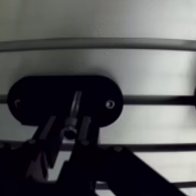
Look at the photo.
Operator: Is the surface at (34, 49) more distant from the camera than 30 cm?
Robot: No
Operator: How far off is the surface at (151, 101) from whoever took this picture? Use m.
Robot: Approximately 0.222 m
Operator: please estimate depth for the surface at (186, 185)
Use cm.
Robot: Approximately 25.1 cm
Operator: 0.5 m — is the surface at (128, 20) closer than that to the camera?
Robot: Yes
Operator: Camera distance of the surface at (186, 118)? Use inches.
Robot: Approximately 8.6 in
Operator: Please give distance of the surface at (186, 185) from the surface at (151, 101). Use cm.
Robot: Approximately 11.1 cm
